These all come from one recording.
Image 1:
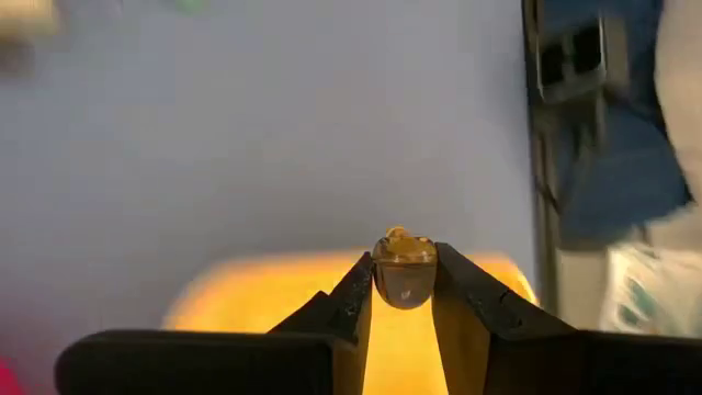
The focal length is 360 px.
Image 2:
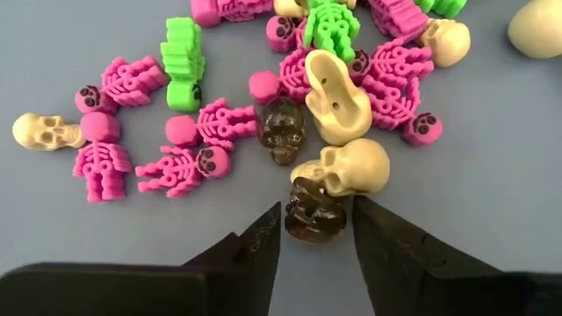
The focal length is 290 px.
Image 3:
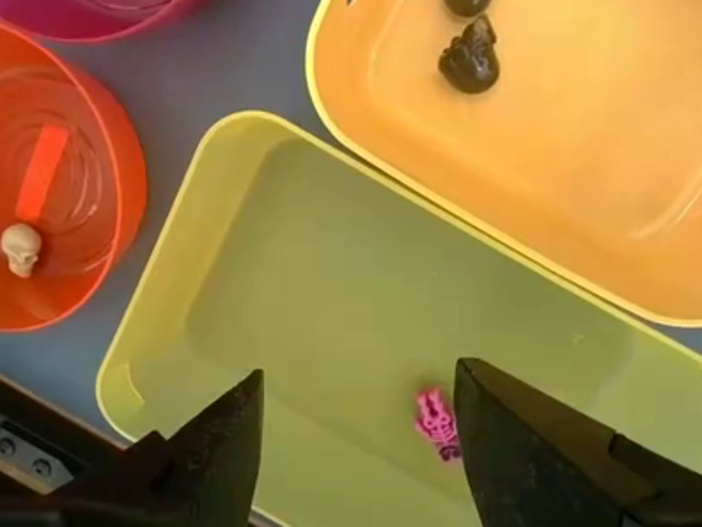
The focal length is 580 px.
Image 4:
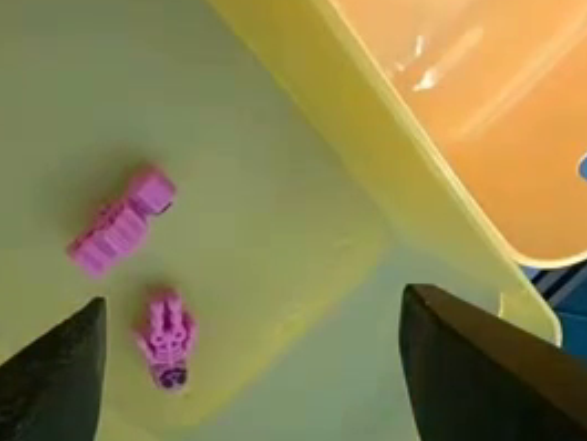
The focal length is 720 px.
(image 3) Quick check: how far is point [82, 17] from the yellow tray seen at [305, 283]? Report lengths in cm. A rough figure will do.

14 centimeters.

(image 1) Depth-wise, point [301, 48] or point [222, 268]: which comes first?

Point [222, 268].

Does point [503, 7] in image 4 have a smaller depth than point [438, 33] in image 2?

No.

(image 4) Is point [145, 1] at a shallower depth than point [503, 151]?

Yes.

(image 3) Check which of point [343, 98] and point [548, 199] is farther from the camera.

Point [548, 199].

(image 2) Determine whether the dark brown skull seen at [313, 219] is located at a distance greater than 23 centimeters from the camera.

No.

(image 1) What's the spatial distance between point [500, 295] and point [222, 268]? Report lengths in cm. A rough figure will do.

13 centimeters.

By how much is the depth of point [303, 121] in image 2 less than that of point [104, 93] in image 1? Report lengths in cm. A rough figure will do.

5 centimeters.

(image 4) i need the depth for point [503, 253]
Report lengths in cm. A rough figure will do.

19 centimeters.

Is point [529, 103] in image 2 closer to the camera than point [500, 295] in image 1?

No.

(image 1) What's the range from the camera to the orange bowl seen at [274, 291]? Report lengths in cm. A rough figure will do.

17 centimeters.

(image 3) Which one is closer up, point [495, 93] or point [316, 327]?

Point [495, 93].

